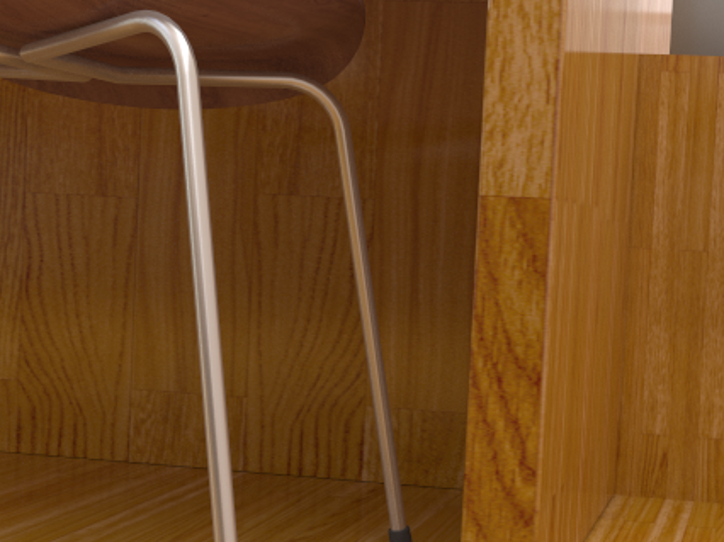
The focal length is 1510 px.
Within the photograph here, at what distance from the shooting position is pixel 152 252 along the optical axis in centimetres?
148

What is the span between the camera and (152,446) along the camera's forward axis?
149 centimetres

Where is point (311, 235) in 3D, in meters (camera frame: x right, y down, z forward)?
(-0.05, -0.03, 1.44)

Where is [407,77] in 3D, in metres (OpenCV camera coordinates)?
(0.04, -0.18, 1.41)

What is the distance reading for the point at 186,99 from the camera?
0.83 meters

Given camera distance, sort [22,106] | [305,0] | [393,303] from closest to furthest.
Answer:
[305,0] → [393,303] → [22,106]

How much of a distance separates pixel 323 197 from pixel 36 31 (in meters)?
0.53

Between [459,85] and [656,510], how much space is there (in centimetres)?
43

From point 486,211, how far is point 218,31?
7.7 inches

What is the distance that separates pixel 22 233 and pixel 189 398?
0.76ft

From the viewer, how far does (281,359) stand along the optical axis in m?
1.45

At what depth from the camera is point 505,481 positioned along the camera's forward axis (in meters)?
0.94

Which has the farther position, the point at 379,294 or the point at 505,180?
the point at 379,294

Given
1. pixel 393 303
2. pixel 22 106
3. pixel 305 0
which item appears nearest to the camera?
pixel 305 0

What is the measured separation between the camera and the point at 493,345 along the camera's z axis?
3.07 ft

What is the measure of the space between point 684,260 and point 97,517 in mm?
573

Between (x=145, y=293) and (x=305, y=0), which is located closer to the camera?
(x=305, y=0)

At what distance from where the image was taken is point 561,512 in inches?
40.9

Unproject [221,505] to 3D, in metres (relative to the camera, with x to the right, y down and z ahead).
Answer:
(-0.07, 0.12, 0.81)

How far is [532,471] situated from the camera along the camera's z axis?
93 centimetres

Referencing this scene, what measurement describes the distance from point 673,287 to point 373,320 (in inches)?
15.2

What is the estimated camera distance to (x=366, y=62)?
1.42 metres

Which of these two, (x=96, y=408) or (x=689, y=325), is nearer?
(x=689, y=325)
